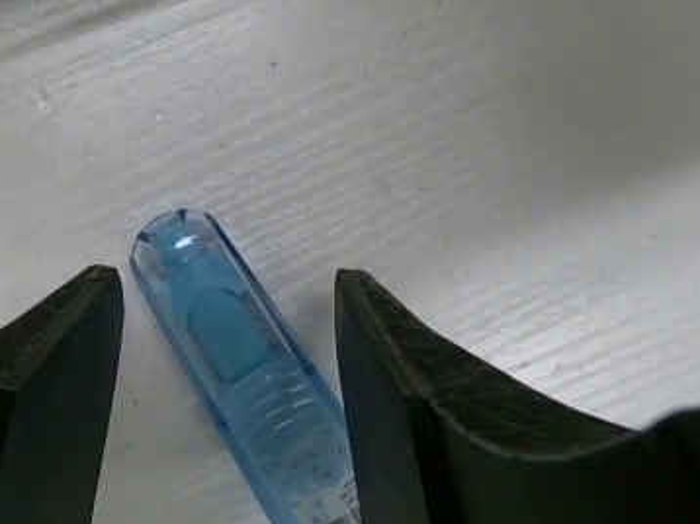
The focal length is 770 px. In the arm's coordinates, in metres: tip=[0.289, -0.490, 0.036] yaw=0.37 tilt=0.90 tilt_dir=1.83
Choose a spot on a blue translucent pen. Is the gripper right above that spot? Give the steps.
Blue translucent pen: pixel (278, 417)
Spot straight below the gripper: (221, 277)
Error right in the image ≈ 0.011 m
Error up in the image ≈ -0.029 m
Image right, in the arm's axes = (cos(yaw), sin(yaw)) = (cos(0.37), sin(0.37)) = (0.932, 0.362)
Image up, in the arm's axes = (-sin(yaw), cos(yaw)) = (-0.362, 0.932)
Move = error right × image right + error up × image up = 0.011 × (0.932, 0.362) + (-0.029) × (-0.362, 0.932) = (0.021, -0.023) m
New position = tip + move = (0.289, -0.490) + (0.021, -0.023) = (0.310, -0.513) m
Length of the move = √(0.021² + (-0.023)²) = 0.031 m
Lined up (within 0.02 m)? 0.031 ≥ 0.02, so no
